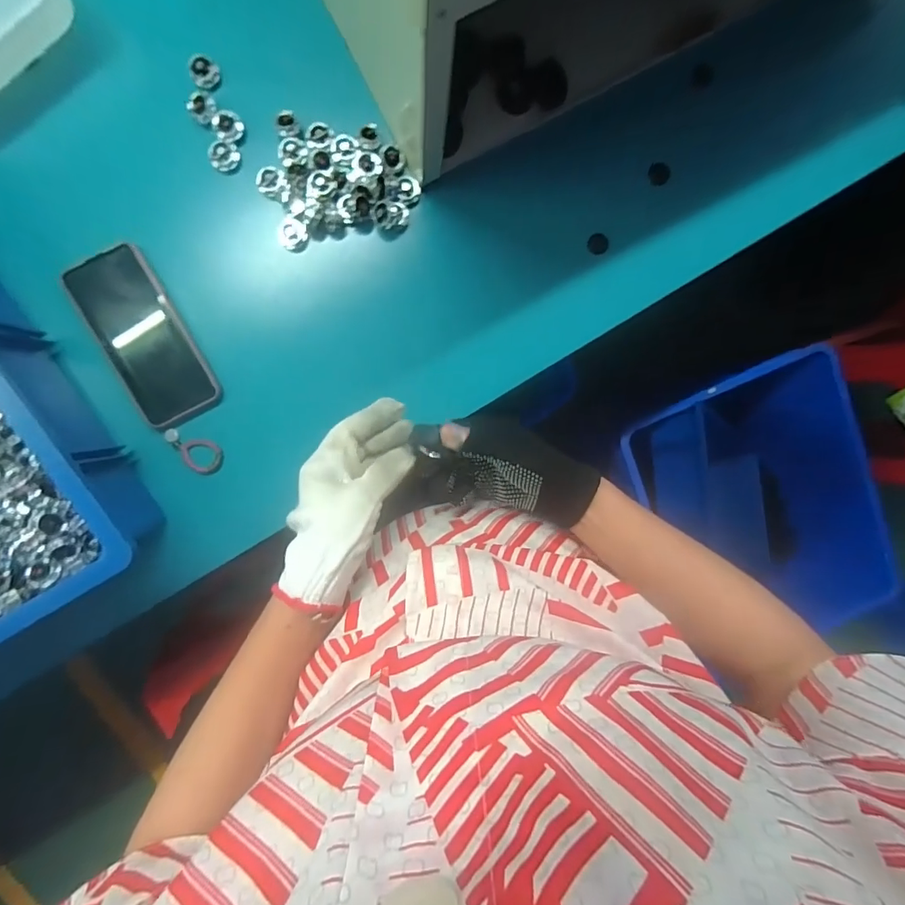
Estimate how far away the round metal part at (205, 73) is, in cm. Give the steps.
Edges: (203, 55), (203, 90)
Physical span ≈ 3.4 cm
Span in the image = 90 − 55 = 35 px
Focal length ≈ 480 px
Distance = focal length × physical span / span in the image = 480 × 3.4 / 35 = 46.6 cm
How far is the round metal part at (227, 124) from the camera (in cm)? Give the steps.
Edges: (210, 125), (244, 125)
Physical span ≈ 3.3 cm
Span in the image = 244 − 210 = 34 px
Distance = focal length × physical span / span in the image = 480 × 3.3 / 34 = 46.6 cm
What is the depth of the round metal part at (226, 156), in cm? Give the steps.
Edges: (224, 139), (224, 174)
Physical span ≈ 3.3 cm
Span in the image = 174 − 139 = 35 px
Distance = focal length × physical span / span in the image = 480 × 3.3 / 35 = 45.3 cm
